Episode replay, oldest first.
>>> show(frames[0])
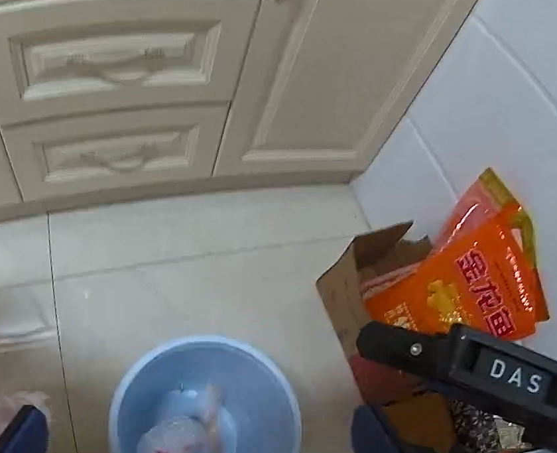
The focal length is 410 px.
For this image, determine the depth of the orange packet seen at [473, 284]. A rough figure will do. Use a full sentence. Along the camera's viewing axis, the orange packet seen at [473, 284] is 27 in out.
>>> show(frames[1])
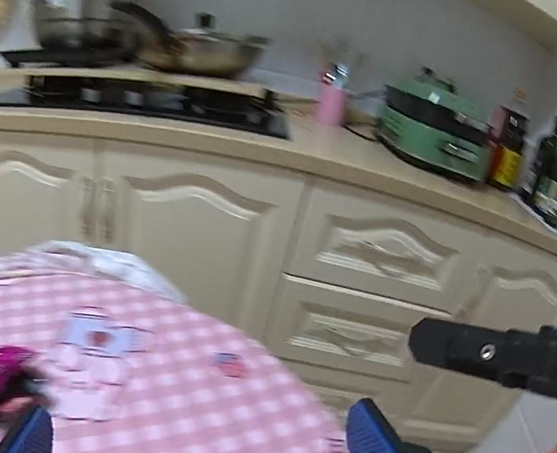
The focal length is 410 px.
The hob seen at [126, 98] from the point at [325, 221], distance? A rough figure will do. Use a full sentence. Taking depth into account, the hob seen at [126, 98] and the point at [325, 221] are 19 in apart.
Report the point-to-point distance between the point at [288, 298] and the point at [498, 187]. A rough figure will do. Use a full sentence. The actual distance between the point at [288, 298] and the point at [498, 187] is close to 27 in.
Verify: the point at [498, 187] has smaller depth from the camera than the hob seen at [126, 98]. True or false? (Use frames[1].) False.
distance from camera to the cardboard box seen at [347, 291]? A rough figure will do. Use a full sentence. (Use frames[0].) The cardboard box seen at [347, 291] is at a depth of 31 in.
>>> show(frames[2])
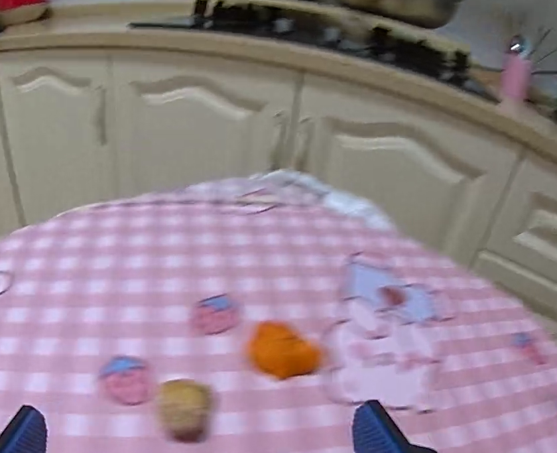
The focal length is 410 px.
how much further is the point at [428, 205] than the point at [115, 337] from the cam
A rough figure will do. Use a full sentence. In this image, the point at [428, 205] is behind the point at [115, 337] by roughly 21 in.
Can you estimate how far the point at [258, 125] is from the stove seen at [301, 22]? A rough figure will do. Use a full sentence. The stove seen at [301, 22] and the point at [258, 125] are 9 in apart.
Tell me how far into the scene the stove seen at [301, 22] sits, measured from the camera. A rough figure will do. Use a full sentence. The camera is separated from the stove seen at [301, 22] by 30 in.
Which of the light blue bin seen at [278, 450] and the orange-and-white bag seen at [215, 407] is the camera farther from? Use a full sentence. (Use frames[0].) Seen from the camera, of the light blue bin seen at [278, 450] and the orange-and-white bag seen at [215, 407] the further one is the orange-and-white bag.
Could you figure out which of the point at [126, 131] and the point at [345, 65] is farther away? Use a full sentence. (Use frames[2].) Of the point at [126, 131] and the point at [345, 65], the more distant from the viewpoint is the point at [126, 131].
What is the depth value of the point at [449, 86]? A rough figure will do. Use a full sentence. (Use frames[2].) The distance between the camera and the point at [449, 86] comes out to 26 in.
